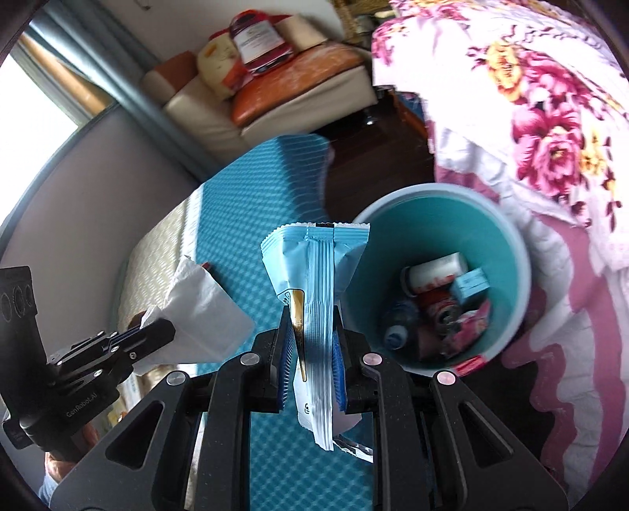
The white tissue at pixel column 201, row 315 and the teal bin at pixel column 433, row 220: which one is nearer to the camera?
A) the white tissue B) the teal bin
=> A
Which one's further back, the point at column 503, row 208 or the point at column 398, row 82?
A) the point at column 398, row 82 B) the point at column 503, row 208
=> A
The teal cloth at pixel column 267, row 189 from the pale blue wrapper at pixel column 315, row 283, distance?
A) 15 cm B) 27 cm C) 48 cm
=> B
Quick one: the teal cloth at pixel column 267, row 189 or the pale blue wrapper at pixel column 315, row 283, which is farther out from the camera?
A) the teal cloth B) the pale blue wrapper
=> A
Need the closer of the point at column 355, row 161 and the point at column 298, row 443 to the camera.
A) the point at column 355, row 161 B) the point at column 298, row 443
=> B
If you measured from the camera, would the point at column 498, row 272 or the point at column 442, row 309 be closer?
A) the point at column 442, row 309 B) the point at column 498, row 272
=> B
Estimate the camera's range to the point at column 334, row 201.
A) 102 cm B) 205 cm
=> A
